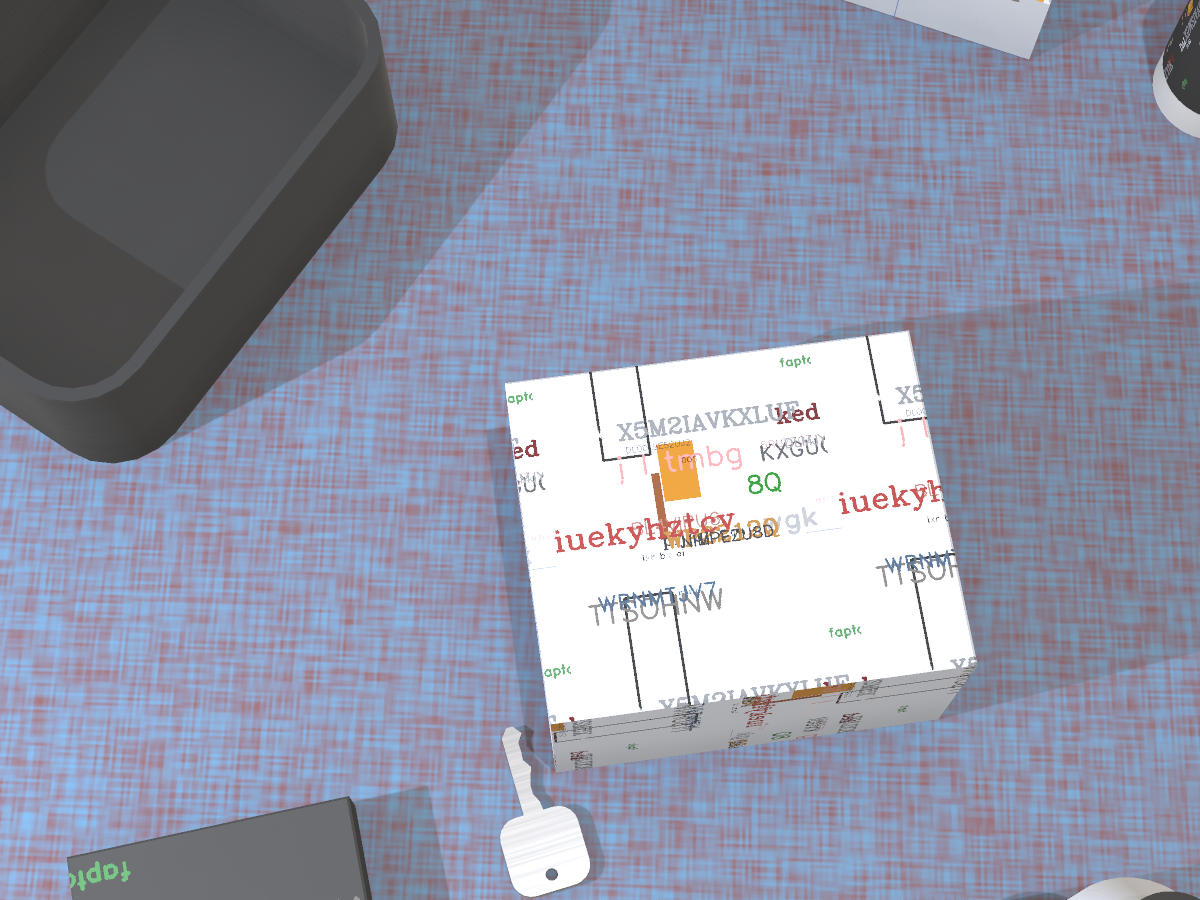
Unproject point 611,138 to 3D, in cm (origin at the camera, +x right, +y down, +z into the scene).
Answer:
(0.4, -11.4, 76.7)

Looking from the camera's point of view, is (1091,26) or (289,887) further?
(1091,26)

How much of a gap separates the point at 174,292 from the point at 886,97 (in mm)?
269

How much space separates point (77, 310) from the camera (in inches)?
29.18

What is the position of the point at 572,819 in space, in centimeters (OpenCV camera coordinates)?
(-0.9, 12.0, 68.1)

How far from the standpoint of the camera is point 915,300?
74.6 centimetres

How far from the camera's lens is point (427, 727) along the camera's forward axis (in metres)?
0.695

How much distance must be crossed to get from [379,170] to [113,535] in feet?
0.536

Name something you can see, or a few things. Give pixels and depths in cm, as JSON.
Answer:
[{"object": "box", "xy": [737, 550], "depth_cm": 63.3}]

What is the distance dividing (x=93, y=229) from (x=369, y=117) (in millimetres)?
111

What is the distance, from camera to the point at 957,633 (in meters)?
0.624

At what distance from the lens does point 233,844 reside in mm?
662

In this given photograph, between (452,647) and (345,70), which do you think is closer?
(452,647)

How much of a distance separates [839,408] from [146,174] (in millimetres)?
277

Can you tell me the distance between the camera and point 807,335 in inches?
29.19

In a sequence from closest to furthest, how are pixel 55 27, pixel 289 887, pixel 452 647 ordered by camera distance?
1. pixel 289 887
2. pixel 452 647
3. pixel 55 27

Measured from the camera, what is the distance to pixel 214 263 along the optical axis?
0.684 m

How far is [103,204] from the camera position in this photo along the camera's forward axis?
755 millimetres
